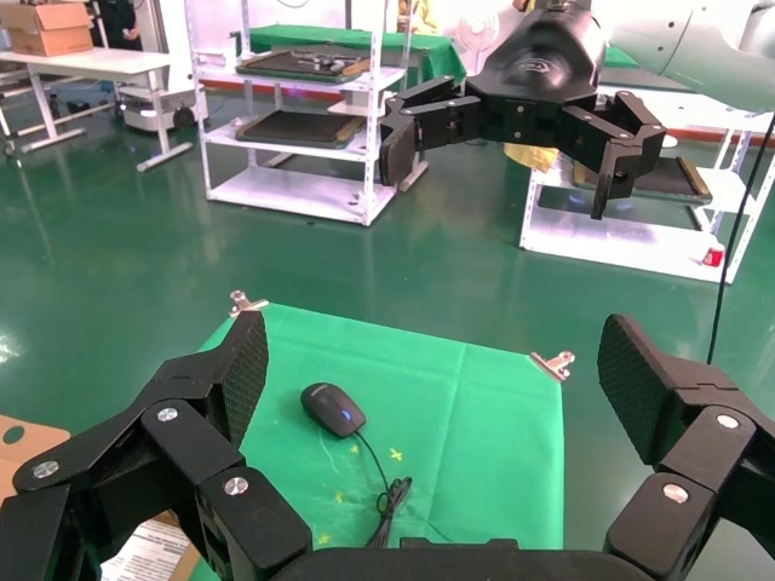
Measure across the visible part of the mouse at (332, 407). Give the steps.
Physical size ≈ 5.4 cm
Edges: (317, 423), (345, 395)
Size in pixels = sqrt((345 - 317)^2 + (423 - 395)^2) = 40 px
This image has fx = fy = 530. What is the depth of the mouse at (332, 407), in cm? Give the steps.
Distance = focal length * physical size / size in pixels = 530 * 5.4 / 40 = 71.5 cm
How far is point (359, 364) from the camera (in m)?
0.848
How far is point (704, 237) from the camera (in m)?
2.888
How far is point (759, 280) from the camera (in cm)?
259.4
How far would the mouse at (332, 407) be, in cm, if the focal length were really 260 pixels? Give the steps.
Distance = focal length * physical size / size in pixels = 260 * 5.4 / 40 = 35.1 cm
